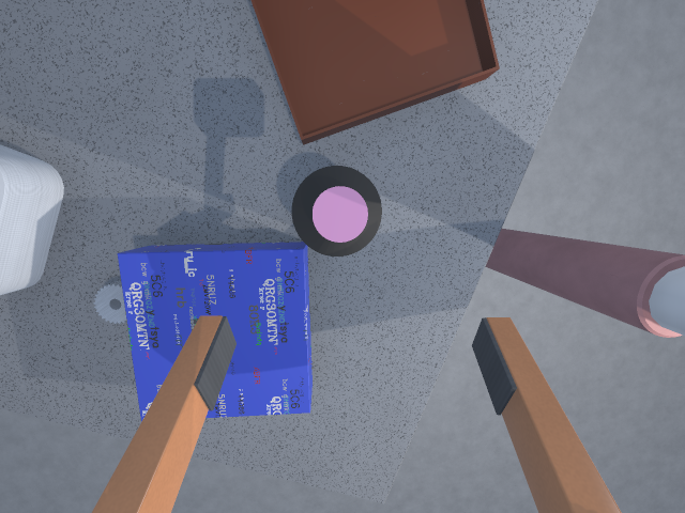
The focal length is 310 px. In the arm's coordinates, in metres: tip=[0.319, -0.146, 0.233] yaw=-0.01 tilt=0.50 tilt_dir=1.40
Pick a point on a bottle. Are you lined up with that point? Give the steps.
Bottle: pixel (336, 211)
Going straight down, the gripper lands at: (334, 246)
Gap right in the image ≈ -0.002 m
Gap up in the image ≈ 0.039 m
Image right, in the arm's axes = (cos(yaw), sin(yaw)) = (cos(-0.01), sin(-0.01)) = (1.000, -0.010)
Image up, in the arm's axes = (-sin(yaw), cos(yaw)) = (0.010, 1.000)
Move = gap right × image right + gap up × image up = -0.002 × (1.000, -0.010) + 0.039 × (0.010, 1.000) = (-0.002, 0.039) m
Target = tip + move = (0.319, -0.146) + (-0.002, 0.039) = (0.317, -0.107) m
Distance to move = √((-0.002)² + 0.039²) = 0.039 m
Lined up (within 0.02 m)? 0.039 ≥ 0.02, so no
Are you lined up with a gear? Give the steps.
Gear: pixel (111, 302)
Going straight down, the gripper lands at: (334, 246)
Gap right in the image ≈ -0.213 m
Gap up in the image ≈ -0.049 m
Image right, in the arm's axes = (cos(yaw), sin(yaw)) = (cos(-0.01), sin(-0.01)) = (1.000, -0.010)
Image up, in the arm's axes = (-sin(yaw), cos(yaw)) = (0.010, 1.000)
Move = gap right × image right + gap up × image up = -0.213 × (1.000, -0.010) + (-0.049) × (0.010, 1.000) = (-0.213, -0.047) m
Target = tip + move = (0.319, -0.146) + (-0.213, -0.047) = (0.106, -0.193) m
Distance to move = √((-0.213)² + (-0.047)²) = 0.218 m
Lined up (within 0.02 m)? 0.218 ≥ 0.02, so no
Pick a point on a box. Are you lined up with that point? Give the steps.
Box: pixel (252, 311)
Going straight down, the gripper lands at: (334, 246)
Gap right in the image ≈ -0.074 m
Gap up in the image ≈ -0.050 m
Image right, in the arm's axes = (cos(yaw), sin(yaw)) = (cos(-0.01), sin(-0.01)) = (1.000, -0.010)
Image up, in the arm's axes = (-sin(yaw), cos(yaw)) = (0.010, 1.000)
Move = gap right × image right + gap up × image up = -0.074 × (1.000, -0.010) + (-0.050) × (0.010, 1.000) = (-0.074, -0.049) m
Target = tip + move = (0.319, -0.146) + (-0.074, -0.049) = (0.245, -0.195) m
Distance to move = √((-0.074)² + (-0.049)²) = 0.089 m
Lined up (within 0.02 m)? 0.089 ≥ 0.02, so no
